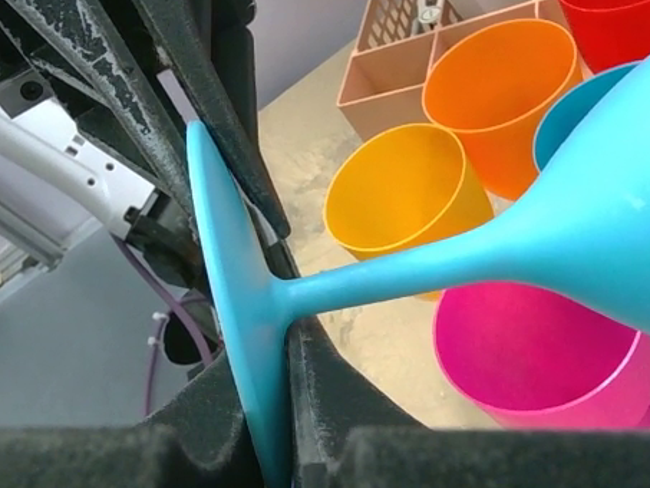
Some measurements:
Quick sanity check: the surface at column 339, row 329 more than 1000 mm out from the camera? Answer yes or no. no
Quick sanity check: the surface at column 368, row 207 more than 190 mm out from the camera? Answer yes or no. yes
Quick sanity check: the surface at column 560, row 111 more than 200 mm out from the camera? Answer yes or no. yes
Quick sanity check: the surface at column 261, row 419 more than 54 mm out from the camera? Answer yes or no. yes
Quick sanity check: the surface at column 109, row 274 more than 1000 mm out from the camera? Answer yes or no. no
